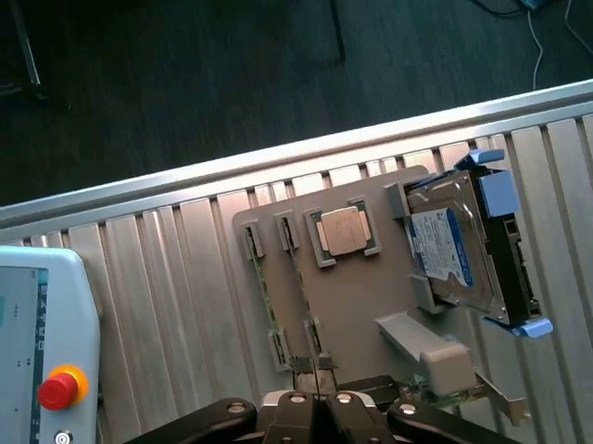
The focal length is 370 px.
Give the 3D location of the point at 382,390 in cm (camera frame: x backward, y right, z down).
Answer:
(-31.2, 7.4, 14.2)

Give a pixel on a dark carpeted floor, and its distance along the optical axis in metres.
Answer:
[186,74], 1.248 metres

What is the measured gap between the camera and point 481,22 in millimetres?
1299

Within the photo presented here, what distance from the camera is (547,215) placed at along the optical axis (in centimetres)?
38.6

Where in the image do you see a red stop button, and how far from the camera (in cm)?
(58, 391), 31.3 cm

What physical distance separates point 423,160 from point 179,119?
1.046 m

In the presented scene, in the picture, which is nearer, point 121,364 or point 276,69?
point 121,364

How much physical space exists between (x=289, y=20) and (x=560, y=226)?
1182 mm

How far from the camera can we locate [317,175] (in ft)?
1.259

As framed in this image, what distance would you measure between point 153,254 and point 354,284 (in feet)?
0.688

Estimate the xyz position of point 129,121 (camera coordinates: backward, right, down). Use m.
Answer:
(-1.232, -0.566, -0.357)

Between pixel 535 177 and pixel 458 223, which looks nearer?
pixel 458 223

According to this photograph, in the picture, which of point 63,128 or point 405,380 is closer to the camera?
point 405,380

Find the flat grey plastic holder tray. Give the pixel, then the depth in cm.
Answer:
(360,297), 37.0 cm

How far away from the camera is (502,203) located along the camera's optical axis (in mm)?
221

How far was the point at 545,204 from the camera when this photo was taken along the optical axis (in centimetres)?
38.7

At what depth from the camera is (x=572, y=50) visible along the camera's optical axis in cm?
130.2

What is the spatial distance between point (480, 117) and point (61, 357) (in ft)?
1.584

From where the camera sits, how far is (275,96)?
125.0 cm

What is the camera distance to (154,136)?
4.036ft
